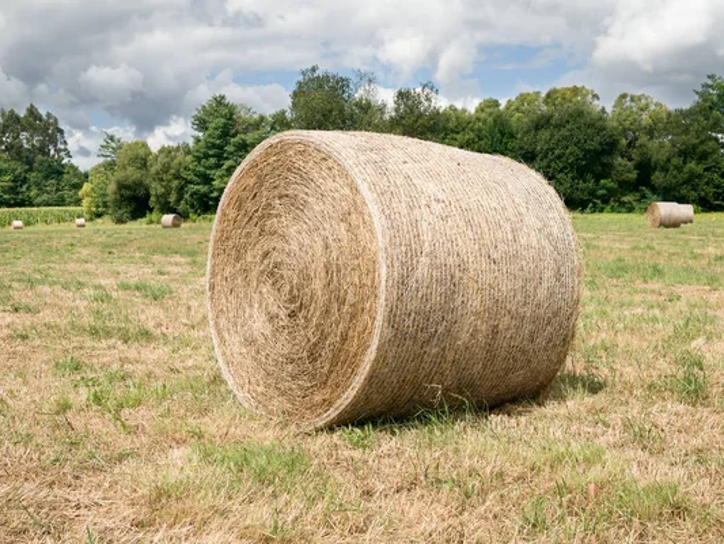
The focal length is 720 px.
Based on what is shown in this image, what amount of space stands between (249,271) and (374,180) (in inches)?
69.0

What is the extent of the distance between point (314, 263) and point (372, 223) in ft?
2.62

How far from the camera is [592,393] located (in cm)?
576

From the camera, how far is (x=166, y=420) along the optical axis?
4.98 meters

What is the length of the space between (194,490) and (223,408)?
1.79m

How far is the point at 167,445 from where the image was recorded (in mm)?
4624

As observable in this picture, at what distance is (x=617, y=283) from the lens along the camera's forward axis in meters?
12.6

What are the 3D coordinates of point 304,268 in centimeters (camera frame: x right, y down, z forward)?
(-42, -3, 531)

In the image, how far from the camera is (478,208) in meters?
5.02

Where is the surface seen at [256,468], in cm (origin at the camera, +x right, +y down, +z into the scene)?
(-58, 107, 397)

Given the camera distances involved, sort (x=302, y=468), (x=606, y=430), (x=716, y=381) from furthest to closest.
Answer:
1. (x=716, y=381)
2. (x=606, y=430)
3. (x=302, y=468)

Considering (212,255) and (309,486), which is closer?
(309,486)

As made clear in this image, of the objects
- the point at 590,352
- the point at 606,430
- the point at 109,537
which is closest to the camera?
the point at 109,537

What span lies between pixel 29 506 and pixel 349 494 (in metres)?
1.60

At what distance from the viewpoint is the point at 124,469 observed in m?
4.12

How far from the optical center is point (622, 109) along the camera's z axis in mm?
74963

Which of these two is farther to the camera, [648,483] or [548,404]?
[548,404]

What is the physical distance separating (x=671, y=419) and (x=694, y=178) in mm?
56431

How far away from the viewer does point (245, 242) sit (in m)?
6.02

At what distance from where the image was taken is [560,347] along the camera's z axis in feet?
17.9

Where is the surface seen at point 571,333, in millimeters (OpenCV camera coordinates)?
(1602, 473, 5519)

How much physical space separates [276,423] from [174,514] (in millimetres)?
1770

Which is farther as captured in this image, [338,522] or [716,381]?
[716,381]
